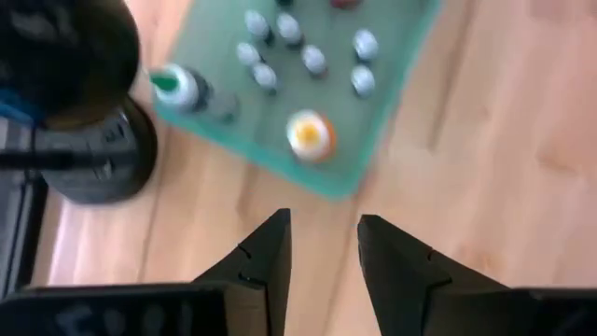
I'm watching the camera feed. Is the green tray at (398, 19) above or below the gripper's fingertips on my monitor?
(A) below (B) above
(B) above
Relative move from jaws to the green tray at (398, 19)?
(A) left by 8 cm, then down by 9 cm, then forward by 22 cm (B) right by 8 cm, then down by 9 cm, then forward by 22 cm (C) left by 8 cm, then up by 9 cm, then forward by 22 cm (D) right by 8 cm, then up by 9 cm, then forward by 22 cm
(D) right by 8 cm, then up by 9 cm, then forward by 22 cm
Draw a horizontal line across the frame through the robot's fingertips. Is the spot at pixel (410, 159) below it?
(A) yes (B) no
(B) no
